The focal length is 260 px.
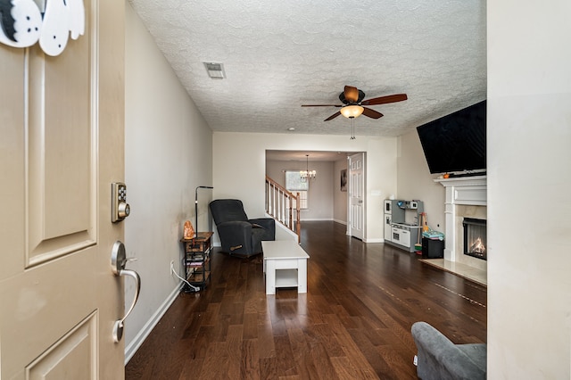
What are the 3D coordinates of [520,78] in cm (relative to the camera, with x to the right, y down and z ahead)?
(72, -34, 79)

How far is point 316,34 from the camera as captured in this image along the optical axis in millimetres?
2150

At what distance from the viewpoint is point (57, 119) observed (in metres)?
0.55

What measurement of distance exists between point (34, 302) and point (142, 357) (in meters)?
1.77

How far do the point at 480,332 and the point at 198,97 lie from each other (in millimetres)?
4056

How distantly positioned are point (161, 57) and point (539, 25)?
2.63m

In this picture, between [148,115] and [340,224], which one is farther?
[340,224]

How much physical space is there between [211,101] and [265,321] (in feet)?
9.78

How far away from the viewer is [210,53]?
245cm

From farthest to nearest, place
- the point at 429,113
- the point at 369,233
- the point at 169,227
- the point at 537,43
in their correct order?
the point at 369,233 > the point at 429,113 > the point at 169,227 > the point at 537,43

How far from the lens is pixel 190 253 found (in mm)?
3105

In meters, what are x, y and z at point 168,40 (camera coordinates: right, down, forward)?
(-1.01, -1.29, 2.24)

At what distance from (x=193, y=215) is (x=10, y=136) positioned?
345 cm

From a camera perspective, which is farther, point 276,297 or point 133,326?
point 276,297

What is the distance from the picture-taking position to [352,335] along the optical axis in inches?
83.8

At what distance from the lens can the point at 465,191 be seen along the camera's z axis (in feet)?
13.7

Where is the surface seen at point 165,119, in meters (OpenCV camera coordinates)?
(-1.18, -0.70, 2.56)

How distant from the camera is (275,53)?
95.7 inches

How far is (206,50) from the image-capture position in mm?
2398

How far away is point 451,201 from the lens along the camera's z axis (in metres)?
4.43

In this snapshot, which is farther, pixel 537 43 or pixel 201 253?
pixel 201 253

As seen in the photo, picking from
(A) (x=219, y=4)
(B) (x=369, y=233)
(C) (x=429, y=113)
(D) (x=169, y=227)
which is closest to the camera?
(A) (x=219, y=4)

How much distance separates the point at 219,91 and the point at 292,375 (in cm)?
315
